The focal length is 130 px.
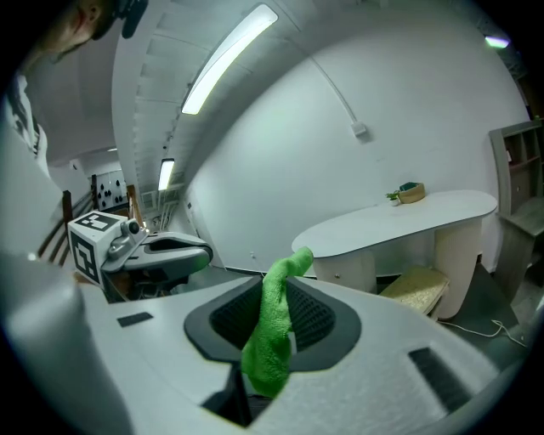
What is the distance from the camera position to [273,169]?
4.233 ft

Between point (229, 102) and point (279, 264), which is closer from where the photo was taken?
point (279, 264)

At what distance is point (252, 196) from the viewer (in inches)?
62.09

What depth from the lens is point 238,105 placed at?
1.305 m

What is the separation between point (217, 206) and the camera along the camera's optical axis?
2.148 meters

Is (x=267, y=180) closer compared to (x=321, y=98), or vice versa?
(x=321, y=98)

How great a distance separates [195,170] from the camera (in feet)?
7.679

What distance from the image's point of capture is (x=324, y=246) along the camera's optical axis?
62.1 cm

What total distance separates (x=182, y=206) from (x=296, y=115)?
3969 millimetres

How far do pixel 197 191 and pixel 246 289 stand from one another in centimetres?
294.0

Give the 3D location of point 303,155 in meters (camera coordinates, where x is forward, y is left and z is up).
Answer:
(1.068, -0.273, 0.507)

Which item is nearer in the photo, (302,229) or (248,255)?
(302,229)

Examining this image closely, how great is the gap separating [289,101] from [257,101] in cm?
40.8

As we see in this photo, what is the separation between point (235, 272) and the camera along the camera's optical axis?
245.2cm

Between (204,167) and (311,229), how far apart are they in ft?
7.049

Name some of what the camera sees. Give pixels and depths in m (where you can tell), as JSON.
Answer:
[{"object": "table", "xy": [400, 223]}, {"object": "cloth", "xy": [274, 330], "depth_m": 0.081}]

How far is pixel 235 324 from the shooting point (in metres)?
0.062

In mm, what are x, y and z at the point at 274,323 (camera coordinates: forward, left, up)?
(86, -2, -91)
